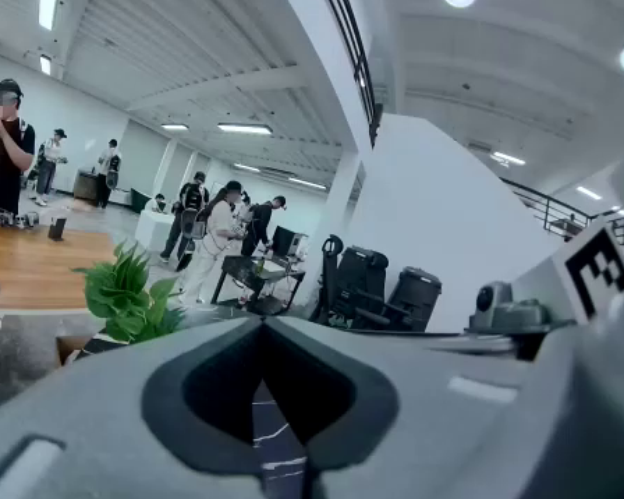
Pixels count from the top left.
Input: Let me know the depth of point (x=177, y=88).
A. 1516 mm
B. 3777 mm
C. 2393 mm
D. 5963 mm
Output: C
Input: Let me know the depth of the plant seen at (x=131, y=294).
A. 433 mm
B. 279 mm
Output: B
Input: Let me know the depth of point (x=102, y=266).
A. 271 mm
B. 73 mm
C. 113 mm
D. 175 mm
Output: A
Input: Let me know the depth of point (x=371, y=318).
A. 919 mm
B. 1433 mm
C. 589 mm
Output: B
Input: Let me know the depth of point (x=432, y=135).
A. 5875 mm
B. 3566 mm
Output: B
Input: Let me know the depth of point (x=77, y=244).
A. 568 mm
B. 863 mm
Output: B
